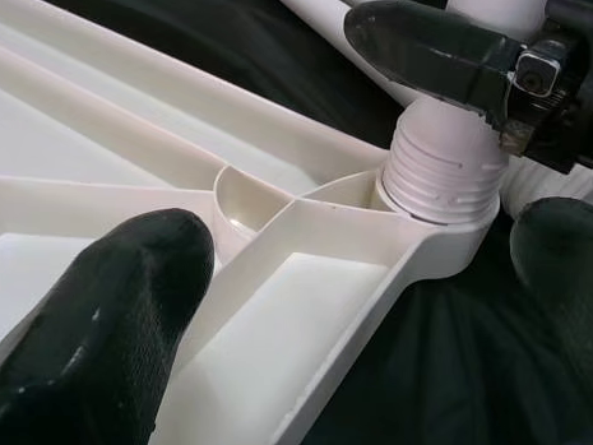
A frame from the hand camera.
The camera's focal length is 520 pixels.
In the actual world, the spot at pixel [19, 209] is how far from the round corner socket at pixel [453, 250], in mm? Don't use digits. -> One hundred seventy-one millimetres
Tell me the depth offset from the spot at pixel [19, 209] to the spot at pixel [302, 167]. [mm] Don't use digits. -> Fifty-seven millimetres
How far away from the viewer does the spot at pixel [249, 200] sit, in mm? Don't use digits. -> Two hundred seventeen millimetres
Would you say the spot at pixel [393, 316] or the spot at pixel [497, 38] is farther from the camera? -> The spot at pixel [393, 316]
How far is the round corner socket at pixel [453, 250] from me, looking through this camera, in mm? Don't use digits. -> Two hundred twelve millimetres
